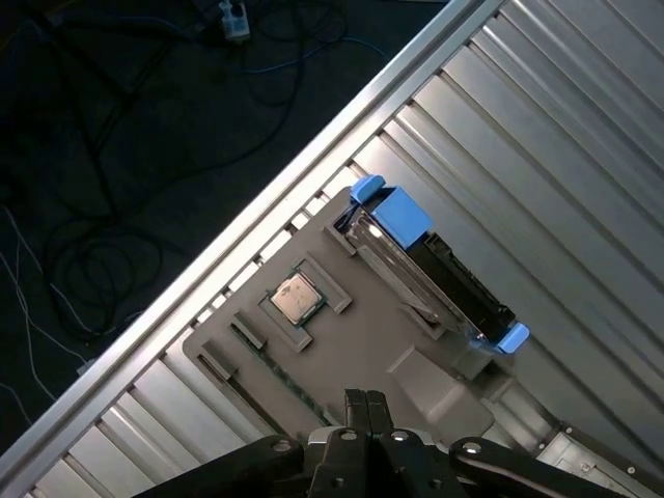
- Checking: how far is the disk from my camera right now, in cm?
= 21
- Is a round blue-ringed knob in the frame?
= No.
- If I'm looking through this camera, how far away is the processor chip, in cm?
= 35
